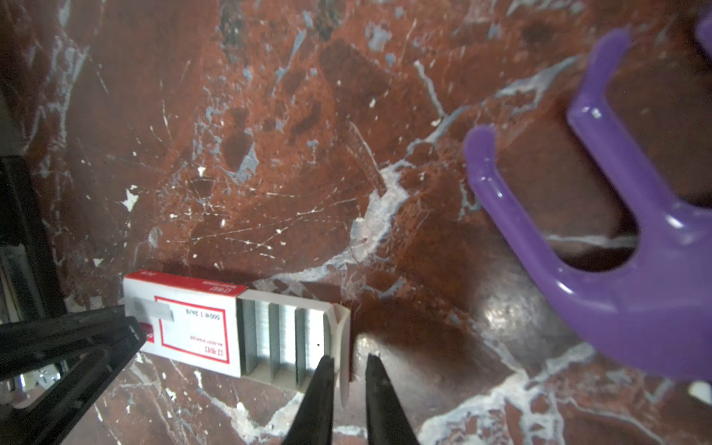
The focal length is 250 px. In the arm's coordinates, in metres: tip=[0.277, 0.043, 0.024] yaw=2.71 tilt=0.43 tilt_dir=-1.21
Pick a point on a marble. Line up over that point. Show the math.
Marble: pixel (241, 142)
Where the gripper would land: (354, 342)
Error right in the image ≈ -0.052 m
Error up in the image ≈ 0.080 m
Image right, in the arm's axes = (cos(yaw), sin(yaw)) = (cos(2.71), sin(2.71)) = (-0.908, 0.418)
Image up, in the arm's axes = (-sin(yaw), cos(yaw)) = (-0.418, -0.908)
Move = error right * image right + error up * image up = -0.052 * (-0.908, 0.418) + 0.080 * (-0.418, -0.908) = (0.014, -0.094) m
New position = tip + move = (0.277, 0.043) + (0.014, -0.094) = (0.291, -0.051) m
Distance to move = sqrt(0.014^2 + (-0.094)^2) = 0.095 m
Lined up to begin with (within 0.02 m)? 0.095 >= 0.02, so no
